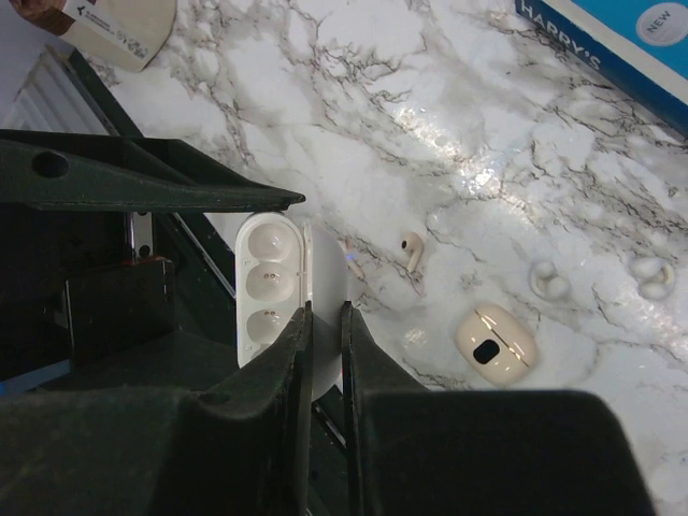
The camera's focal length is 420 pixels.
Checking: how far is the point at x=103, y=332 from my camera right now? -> 181 millimetres.
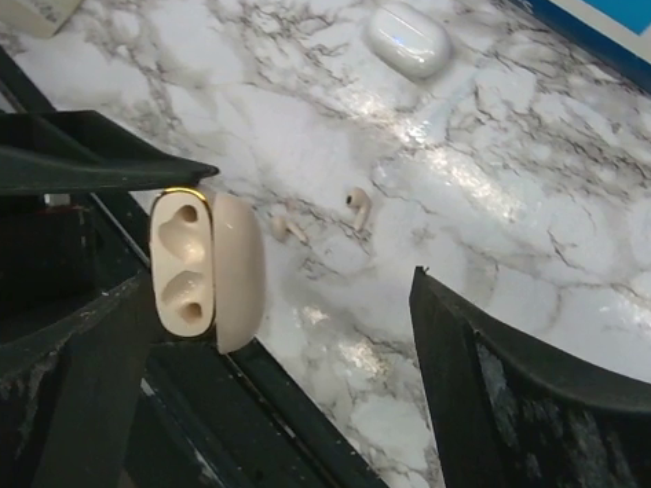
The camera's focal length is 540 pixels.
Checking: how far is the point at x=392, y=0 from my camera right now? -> 411 millimetres.
